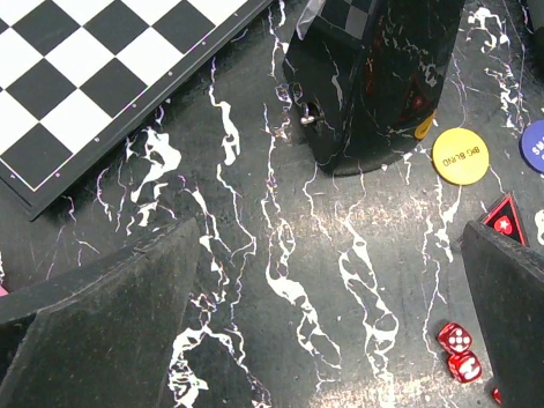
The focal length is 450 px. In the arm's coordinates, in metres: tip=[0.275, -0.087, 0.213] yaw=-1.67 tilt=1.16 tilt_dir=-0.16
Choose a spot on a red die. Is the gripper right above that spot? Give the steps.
Red die: at (455, 340)
Where the gripper would land: (296, 273)
Gap right in the picture ~ 0.115 m
Gap up in the picture ~ -0.046 m
Picture right, in the arm's axes = (cos(yaw), sin(yaw)) = (cos(-1.67), sin(-1.67)) = (-0.099, -0.995)
Picture up, in the arm's axes = (-sin(yaw), cos(yaw)) = (0.995, -0.099)
Move = gap right * picture right + gap up * picture up = 0.115 * (-0.099, -0.995) + (-0.046) * (0.995, -0.099) = (-0.057, -0.110) m
New position = tip + move = (0.275, -0.087) + (-0.057, -0.110) = (0.218, -0.197) m
Distance to move = sqrt((-0.057)**2 + (-0.110)**2) = 0.124 m
Lined up (within 0.02 m)? 0.124 >= 0.02, so no
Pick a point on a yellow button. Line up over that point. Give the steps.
Yellow button: at (461, 156)
Where the gripper would land: (296, 273)
Gap right in the picture ~ 0.131 m
Gap up in the picture ~ 0.096 m
Picture right, in the arm's axes = (cos(yaw), sin(yaw)) = (cos(-1.67), sin(-1.67)) = (-0.099, -0.995)
Picture up, in the arm's axes = (-sin(yaw), cos(yaw)) = (0.995, -0.099)
Move = gap right * picture right + gap up * picture up = 0.131 * (-0.099, -0.995) + 0.096 * (0.995, -0.099) = (0.083, -0.140) m
New position = tip + move = (0.275, -0.087) + (0.083, -0.140) = (0.358, -0.227) m
Distance to move = sqrt(0.083**2 + (-0.140)**2) = 0.163 m
Lined up already (within 0.02 m)? 0.163 >= 0.02, so no
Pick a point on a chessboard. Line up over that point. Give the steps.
Chessboard: at (86, 41)
Where the gripper would land: (296, 273)
Gap right in the picture ~ -0.165 m
Gap up in the picture ~ 0.166 m
Picture right, in the arm's axes = (cos(yaw), sin(yaw)) = (cos(-1.67), sin(-1.67)) = (-0.099, -0.995)
Picture up, in the arm's axes = (-sin(yaw), cos(yaw)) = (0.995, -0.099)
Move = gap right * picture right + gap up * picture up = -0.165 * (-0.099, -0.995) + 0.166 * (0.995, -0.099) = (0.182, 0.148) m
New position = tip + move = (0.275, -0.087) + (0.182, 0.148) = (0.457, 0.061) m
Distance to move = sqrt(0.182**2 + 0.148**2) = 0.235 m
Lined up already (within 0.02 m)? 0.235 >= 0.02, so no
